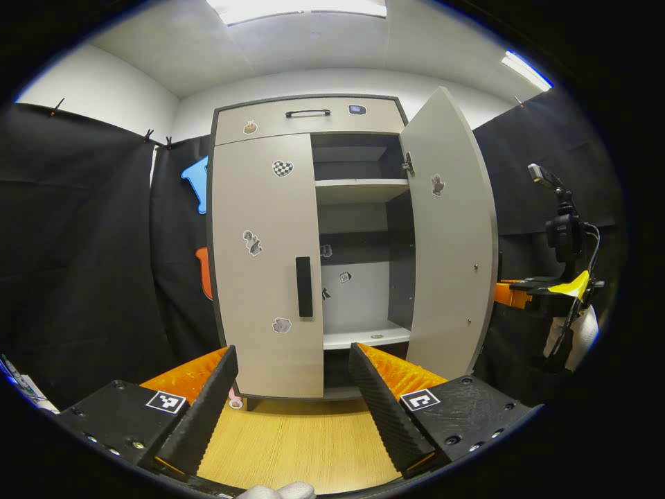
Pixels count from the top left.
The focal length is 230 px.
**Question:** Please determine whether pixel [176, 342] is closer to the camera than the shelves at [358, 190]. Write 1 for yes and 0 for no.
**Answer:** 0

